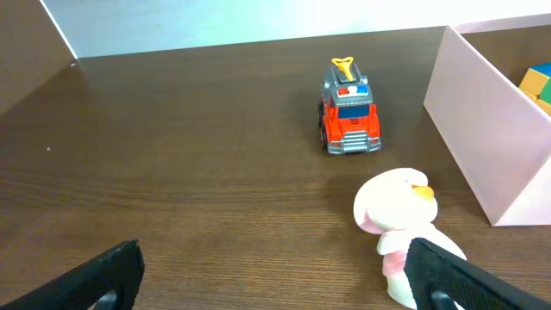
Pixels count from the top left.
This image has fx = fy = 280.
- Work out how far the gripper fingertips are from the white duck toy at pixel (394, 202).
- 15.0cm
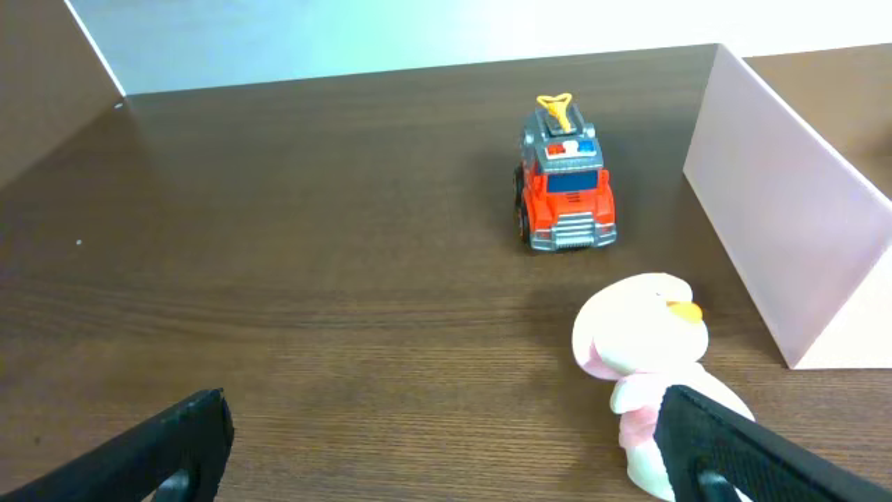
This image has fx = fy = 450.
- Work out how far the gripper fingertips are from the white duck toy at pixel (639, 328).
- 15.1cm
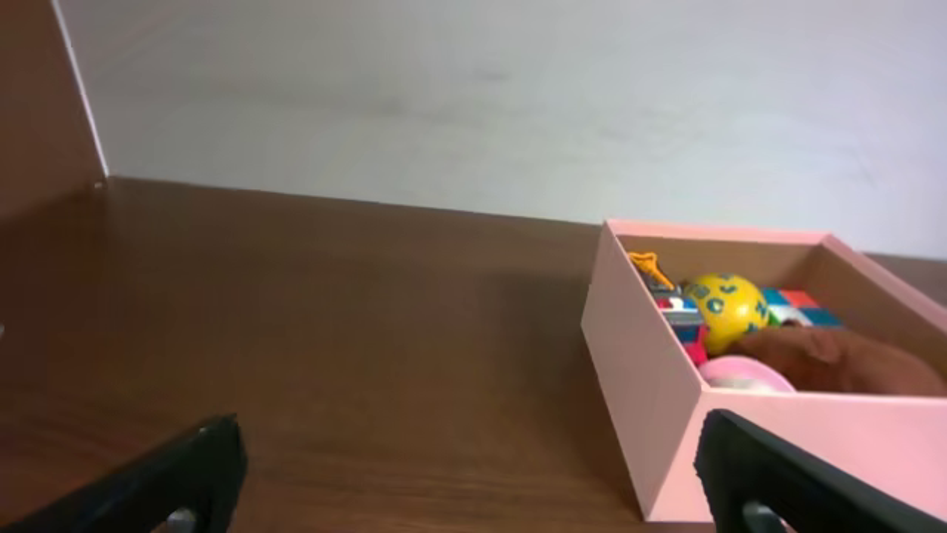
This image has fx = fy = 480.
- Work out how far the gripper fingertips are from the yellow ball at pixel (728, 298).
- 32.4cm
